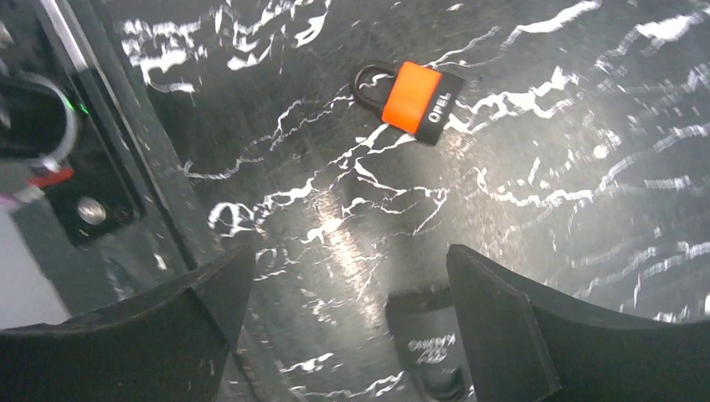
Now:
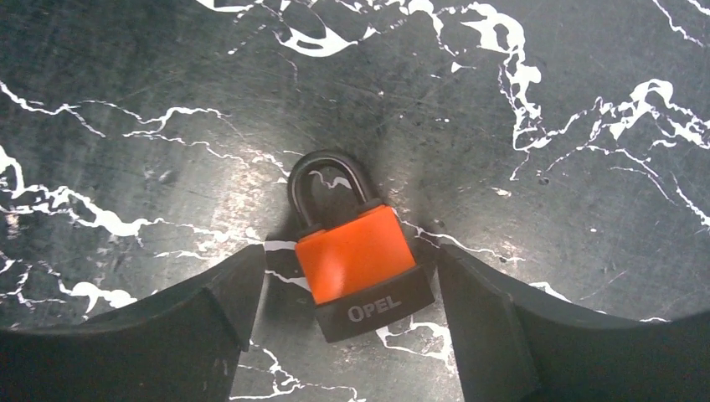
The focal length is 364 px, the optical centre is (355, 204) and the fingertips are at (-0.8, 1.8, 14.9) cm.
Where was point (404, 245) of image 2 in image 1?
[428, 69]
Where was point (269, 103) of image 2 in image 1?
[315, 75]
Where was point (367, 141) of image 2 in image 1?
[371, 47]
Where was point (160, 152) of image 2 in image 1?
[290, 142]
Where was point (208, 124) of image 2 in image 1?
[298, 111]
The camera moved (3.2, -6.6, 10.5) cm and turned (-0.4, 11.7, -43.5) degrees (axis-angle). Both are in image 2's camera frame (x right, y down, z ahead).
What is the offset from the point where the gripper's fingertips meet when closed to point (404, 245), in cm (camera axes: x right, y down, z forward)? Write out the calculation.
Match in image 1: (428, 69)
Lens distortion: small
Corrected for the turn = (428, 69) rotated by (0.4, -11.7, 43.5) degrees = (430, 130)
Parallax in y = 130 - 245 = -115 px
Pixels from centre = 130 - 204 = -74 px
Depth = (focal length * move down - pixels from centre * move ahead) / parallax = (364 * (-6.6) - (-74) * 10.5) / (-115) = (-2402.4 - (-777)) / (-115) = -1625.4 / (-115) = 14.1 cm
Right of the camera = (x - centre x) * depth / focal length = (404 - 355) * 14.1 / 364 = 1.9 cm
Down from the camera = (y - centre y) * depth / focal length = (245 - 204) * 14.1 / 364 = 1.6 cm
Offset = (right, down, depth) - fingertips = (1.9, 1.6, 14.1) - (-0.8, 1.8, 14.9) = (2.7, -0.2, -0.8) cm
Between the fingers? maybe
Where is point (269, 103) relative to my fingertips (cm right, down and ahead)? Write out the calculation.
Match in image 1: (315, 75)
Lens distortion: small
Corrected for the turn = (315, 75) rotated by (0.4, -11.7, 43.5) degrees = (349, 51)
Parallax in x = 349 - 269 = 80 px
Pixels from centre = 349 - 355 = -6 px
Depth = (focal length * move right - pixels from centre * move ahead) / parallax = (364 * 3.2 - (-6) * 10.5) / 80 = (1164.8 - (-63)) / 80 = 1227.8 / 80 = 15.3 cm
Right of the camera = (x - centre x) * depth / focal length = (269 - 355) * 15.3 / 364 = -3.6 cm
Down from the camera = (y - centre y) * depth / focal length = (103 - 204) * 15.3 / 364 = -4.2 cm
Offset = (right, down, depth) - fingertips = (-3.6, -4.2, 15.3) - (-0.8, 1.8, 14.9) = (-2.8, -6.0, 0.4) cm
Between the fingers? no
